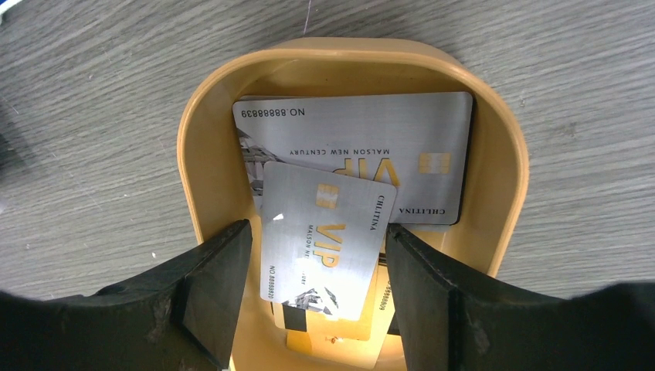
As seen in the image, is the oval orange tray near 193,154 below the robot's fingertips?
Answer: No.
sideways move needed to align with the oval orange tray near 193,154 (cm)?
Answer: 3.9 centimetres left, more or less.
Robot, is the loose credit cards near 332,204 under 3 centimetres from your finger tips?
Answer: Yes.
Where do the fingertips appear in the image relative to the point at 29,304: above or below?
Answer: The fingertips appear above the point at 29,304 in the image.
